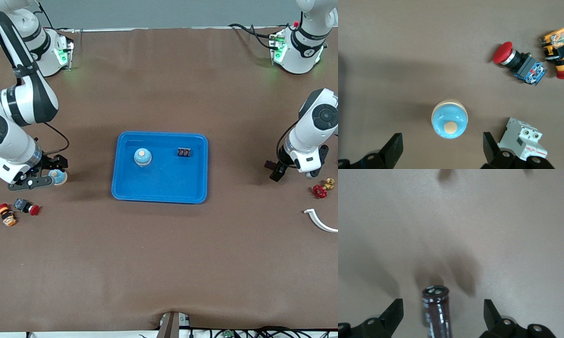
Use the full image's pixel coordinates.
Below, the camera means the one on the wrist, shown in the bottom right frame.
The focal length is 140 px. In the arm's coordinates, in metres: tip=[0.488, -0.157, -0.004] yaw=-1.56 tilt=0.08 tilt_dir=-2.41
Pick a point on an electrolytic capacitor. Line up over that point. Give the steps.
Electrolytic capacitor: pixel (437, 310)
Where the gripper would land: (443, 306)
Error right in the image ~ -0.006 m
Error up in the image ~ 0.010 m (measured parallel to the ground, though from here the point appears below the landing spot)
Image right, in the arm's axes = (cos(yaw), sin(yaw)) = (cos(-1.56), sin(-1.56)) = (0.011, -1.000)
Image up, in the arm's axes = (-sin(yaw), cos(yaw)) = (1.000, 0.011)
Move = error right * image right + error up * image up = -0.006 * (0.011, -1.000) + 0.010 * (1.000, 0.011) = (0.010, 0.006) m
Goal = tip + move = (0.488, -0.157) + (0.010, 0.006) = (0.498, -0.151) m
Length of the move = sqrt(0.010**2 + 0.006**2) = 0.012 m
Lined up already (within 0.02 m)? 0.012 < 0.02, so yes
